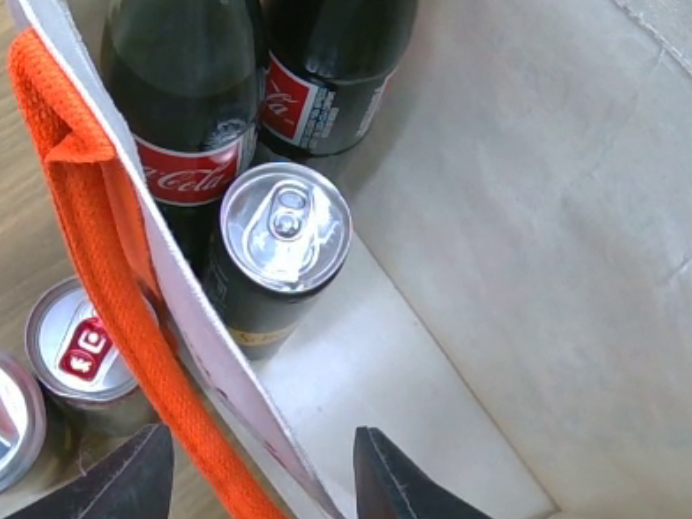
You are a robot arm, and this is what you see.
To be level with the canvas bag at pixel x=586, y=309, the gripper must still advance 13 cm.
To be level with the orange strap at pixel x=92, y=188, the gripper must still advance 6 cm.
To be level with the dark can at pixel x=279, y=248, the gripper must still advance 13 cm.
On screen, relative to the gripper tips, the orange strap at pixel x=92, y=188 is higher.
